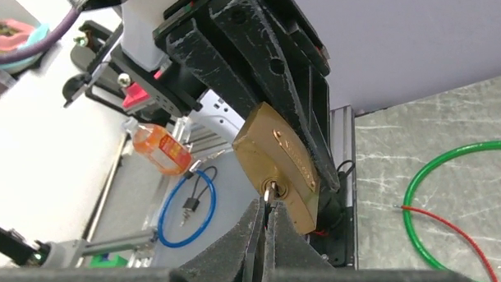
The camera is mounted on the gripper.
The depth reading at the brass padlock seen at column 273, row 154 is 0.157 metres.
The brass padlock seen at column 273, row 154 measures 0.057 metres across.
